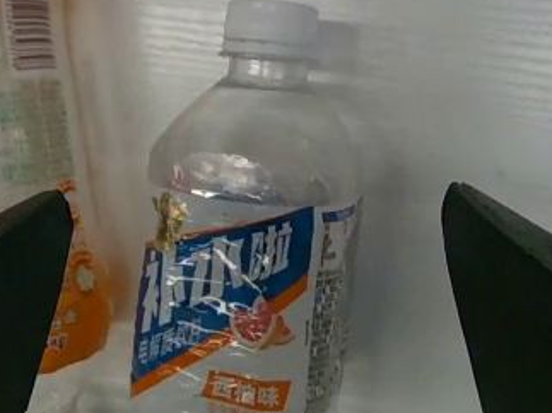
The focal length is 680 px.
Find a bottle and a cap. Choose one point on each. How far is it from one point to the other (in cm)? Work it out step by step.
Bottle: at (253, 169), depth ≈ 19.1 cm
Cap: at (277, 29), depth ≈ 20.2 cm
Difference in the image plane ≈ 4.1 cm
Depth difference = 20.2 − 19.1 = 1.1 cm
Straight-line distance = √(difference in the image plane² + depth difference²) = √(4.1² + 1.1²) = 4.2 cm
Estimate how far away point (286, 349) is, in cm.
18.9
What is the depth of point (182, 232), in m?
0.193
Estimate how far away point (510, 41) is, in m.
0.228
